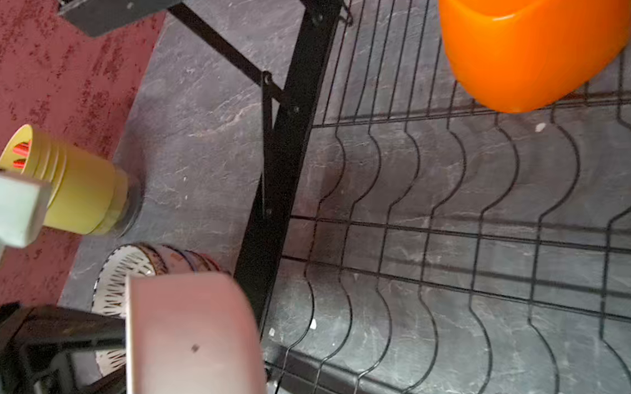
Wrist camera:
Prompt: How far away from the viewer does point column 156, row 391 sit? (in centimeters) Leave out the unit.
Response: 13.2

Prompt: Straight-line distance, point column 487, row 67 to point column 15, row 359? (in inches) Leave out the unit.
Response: 11.9

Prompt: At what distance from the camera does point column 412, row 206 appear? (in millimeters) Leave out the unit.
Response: 301

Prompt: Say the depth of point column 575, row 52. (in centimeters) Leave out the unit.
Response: 23.1

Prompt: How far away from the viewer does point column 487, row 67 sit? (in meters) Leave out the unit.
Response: 0.250

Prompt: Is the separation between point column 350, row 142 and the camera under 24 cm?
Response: No.

